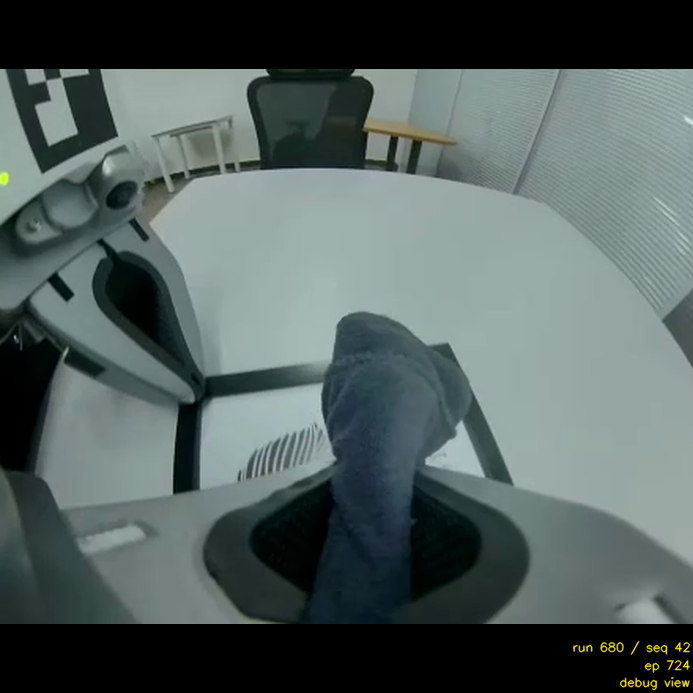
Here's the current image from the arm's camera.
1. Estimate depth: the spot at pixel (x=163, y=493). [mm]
116 mm
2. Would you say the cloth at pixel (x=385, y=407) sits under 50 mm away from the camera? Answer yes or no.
no
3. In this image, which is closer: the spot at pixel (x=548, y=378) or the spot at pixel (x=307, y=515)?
the spot at pixel (x=307, y=515)
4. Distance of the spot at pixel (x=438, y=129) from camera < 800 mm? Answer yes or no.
no
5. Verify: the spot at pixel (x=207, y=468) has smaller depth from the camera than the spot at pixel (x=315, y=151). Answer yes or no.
yes
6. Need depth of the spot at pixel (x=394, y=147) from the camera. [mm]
1632 mm
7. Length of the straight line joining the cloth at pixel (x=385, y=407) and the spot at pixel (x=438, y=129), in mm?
2983 mm
